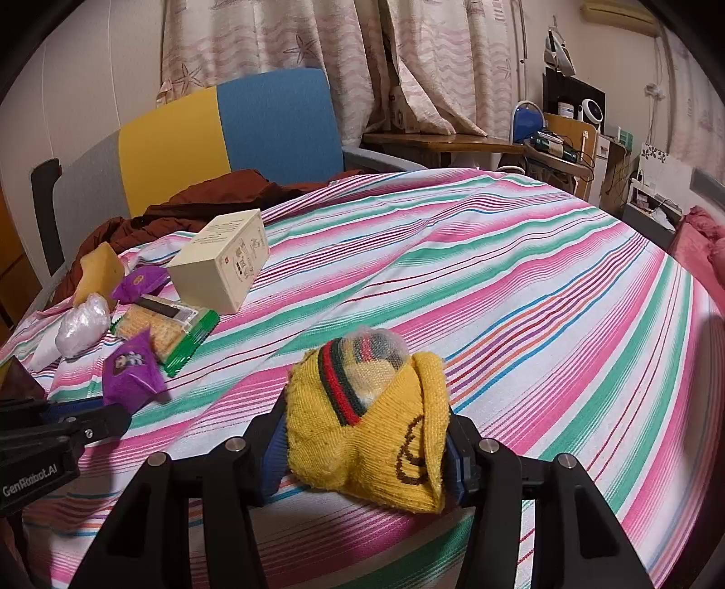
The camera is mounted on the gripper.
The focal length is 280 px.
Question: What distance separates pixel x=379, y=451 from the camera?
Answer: 7.8 cm

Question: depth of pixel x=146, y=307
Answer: 18.3 cm

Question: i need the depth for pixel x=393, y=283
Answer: 20.3 cm

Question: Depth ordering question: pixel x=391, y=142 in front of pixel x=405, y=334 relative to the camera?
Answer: no

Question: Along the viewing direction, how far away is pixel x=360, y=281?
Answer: 21.4 cm

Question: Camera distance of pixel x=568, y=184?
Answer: 124.3 cm

